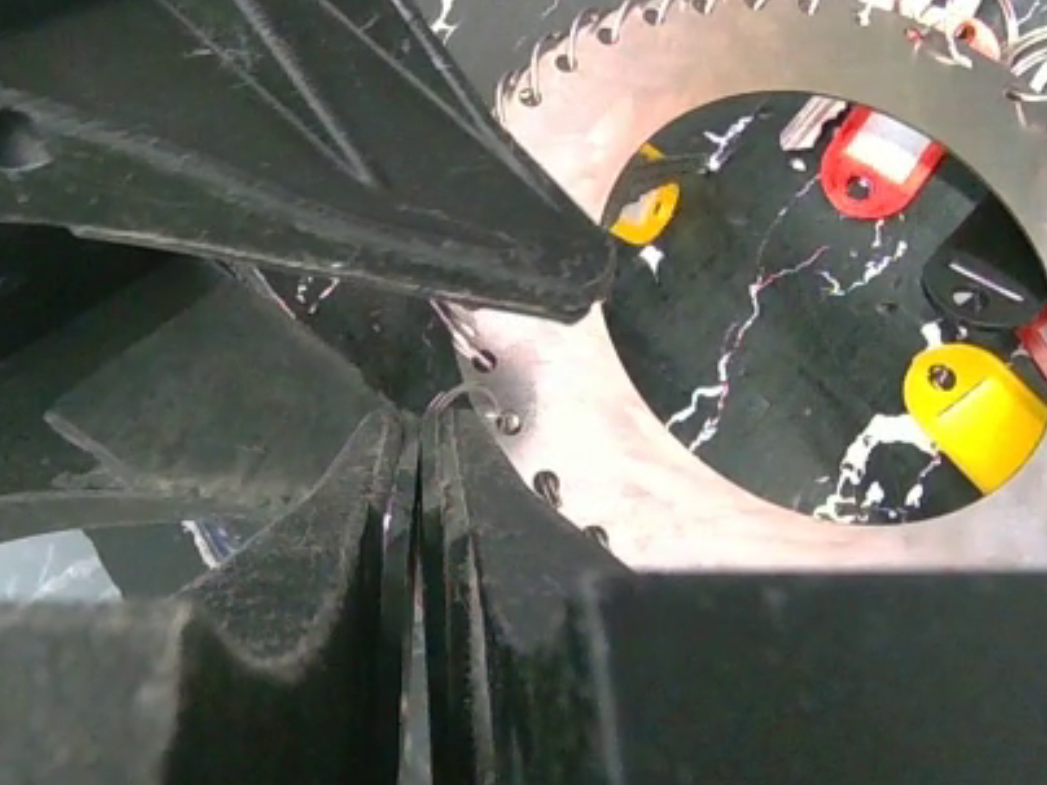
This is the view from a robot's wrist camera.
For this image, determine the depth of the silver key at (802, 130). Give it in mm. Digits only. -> 241
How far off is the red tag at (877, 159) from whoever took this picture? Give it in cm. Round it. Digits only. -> 22
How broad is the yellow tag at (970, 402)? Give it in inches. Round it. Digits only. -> 1
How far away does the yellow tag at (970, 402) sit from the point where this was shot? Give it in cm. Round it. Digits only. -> 21
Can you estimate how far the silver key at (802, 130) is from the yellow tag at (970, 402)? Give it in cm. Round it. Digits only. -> 7
